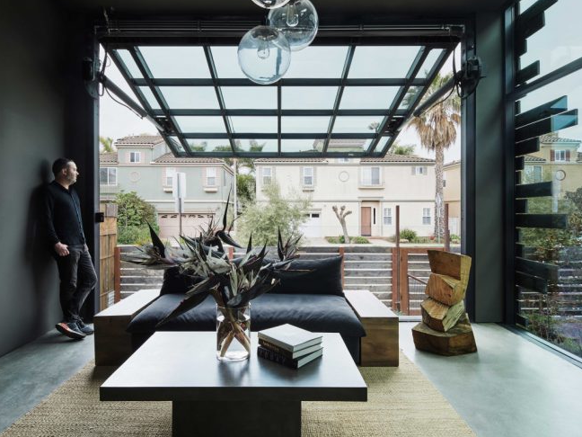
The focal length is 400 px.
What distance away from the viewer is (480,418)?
6.77 ft

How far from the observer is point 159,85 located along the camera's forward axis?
13.3 ft

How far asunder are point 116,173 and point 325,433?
36.3ft

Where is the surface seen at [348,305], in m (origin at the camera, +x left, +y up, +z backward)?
(-0.41, -0.63, -2.93)

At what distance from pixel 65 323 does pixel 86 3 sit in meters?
2.85

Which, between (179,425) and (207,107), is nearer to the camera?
(179,425)

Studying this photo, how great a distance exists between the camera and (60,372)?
8.41ft

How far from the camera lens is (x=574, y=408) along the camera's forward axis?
2208 millimetres

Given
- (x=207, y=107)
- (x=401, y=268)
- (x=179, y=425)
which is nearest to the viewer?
(x=179, y=425)

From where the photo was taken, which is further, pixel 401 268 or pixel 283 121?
pixel 401 268

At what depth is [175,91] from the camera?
4121mm

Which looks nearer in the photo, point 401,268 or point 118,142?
point 401,268

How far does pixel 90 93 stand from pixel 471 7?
142 inches

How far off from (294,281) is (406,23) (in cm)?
258

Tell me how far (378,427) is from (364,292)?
4.93 ft

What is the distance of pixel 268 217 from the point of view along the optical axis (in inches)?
325

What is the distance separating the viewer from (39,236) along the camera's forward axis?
3302 millimetres

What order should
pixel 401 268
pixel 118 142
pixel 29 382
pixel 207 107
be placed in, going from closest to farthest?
pixel 29 382 → pixel 207 107 → pixel 401 268 → pixel 118 142

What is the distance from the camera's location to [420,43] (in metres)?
3.66

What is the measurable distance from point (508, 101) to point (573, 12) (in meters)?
0.86

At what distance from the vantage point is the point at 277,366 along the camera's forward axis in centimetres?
171

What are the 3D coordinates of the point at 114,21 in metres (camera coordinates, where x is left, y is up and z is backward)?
(1.59, 1.78, -3.57)

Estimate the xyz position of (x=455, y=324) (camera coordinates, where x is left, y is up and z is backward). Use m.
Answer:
(-1.24, -0.80, -3.09)
